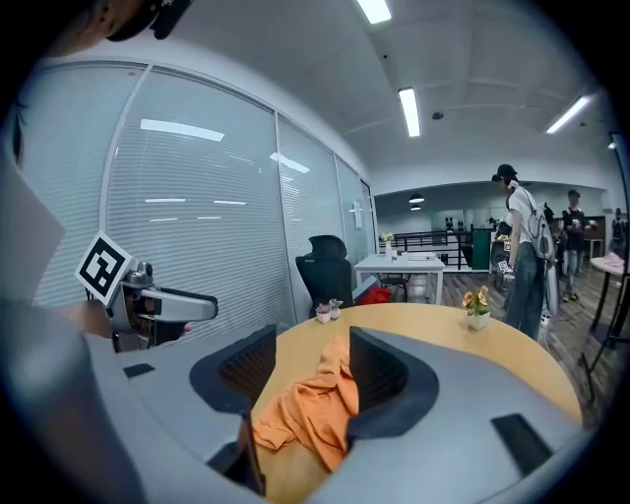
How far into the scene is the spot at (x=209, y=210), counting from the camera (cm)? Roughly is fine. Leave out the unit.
70
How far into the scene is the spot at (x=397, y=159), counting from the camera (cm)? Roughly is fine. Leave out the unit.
287
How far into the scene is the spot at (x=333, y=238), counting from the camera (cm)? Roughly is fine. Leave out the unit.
97
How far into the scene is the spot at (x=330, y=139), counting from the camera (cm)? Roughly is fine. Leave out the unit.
182
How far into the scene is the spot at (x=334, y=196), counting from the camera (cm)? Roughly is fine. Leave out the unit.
182
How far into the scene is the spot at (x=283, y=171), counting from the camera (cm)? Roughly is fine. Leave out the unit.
112
